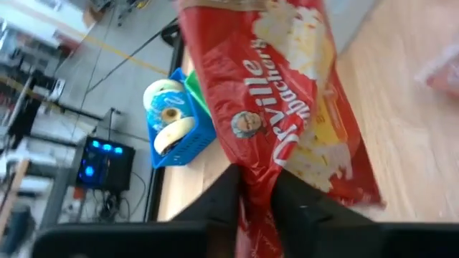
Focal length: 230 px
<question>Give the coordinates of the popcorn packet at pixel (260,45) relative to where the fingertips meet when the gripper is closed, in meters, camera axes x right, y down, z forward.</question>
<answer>(0.003, -0.059, -0.002)</answer>
